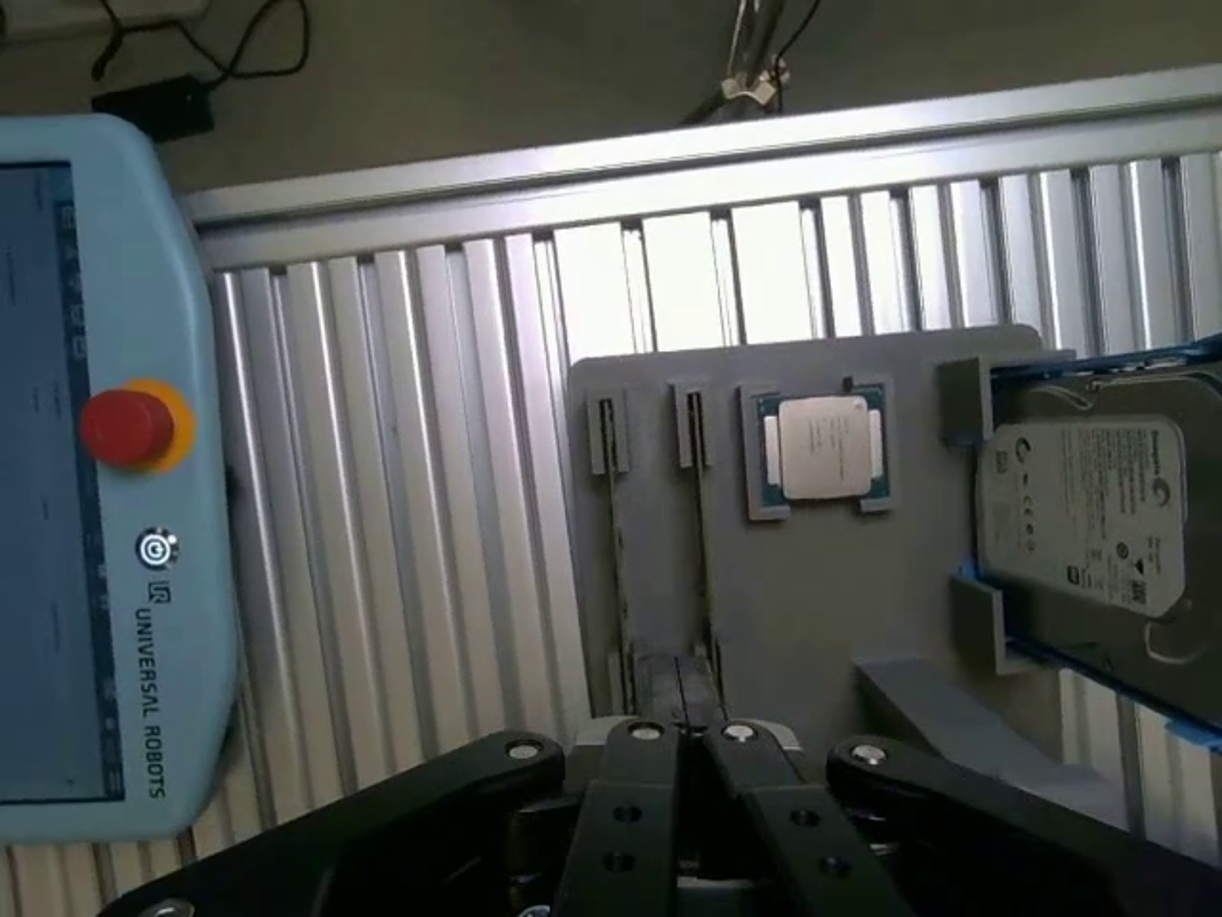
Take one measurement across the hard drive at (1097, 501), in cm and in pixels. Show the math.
Real size ≈ 10.7 cm
Opposite edges: (1097, 360), (1097, 679)
Apparent size = 679 − 360 = 319 px
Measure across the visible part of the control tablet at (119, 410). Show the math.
Real size ≈ 29.3 cm
Opposite edges: (119, 121), (119, 839)
Apparent size = 839 − 121 = 718 px
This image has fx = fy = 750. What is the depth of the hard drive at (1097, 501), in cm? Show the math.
Depth = focal length × real size / apparent size = 750 × 10.7 / 319 = 25.2 cm
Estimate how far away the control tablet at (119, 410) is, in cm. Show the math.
Depth = focal length × real size / apparent size = 750 × 29.3 / 718 = 30.6 cm
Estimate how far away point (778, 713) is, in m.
0.334
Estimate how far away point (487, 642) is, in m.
0.343
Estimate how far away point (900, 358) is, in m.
0.328
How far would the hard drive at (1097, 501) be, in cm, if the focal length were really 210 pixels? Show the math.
Depth = focal length × real size / apparent size = 210 × 10.7 / 319 = 7.0 cm
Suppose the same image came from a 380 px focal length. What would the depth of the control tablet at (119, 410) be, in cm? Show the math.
Depth = focal length × real size / apparent size = 380 × 29.3 / 718 = 15.5 cm
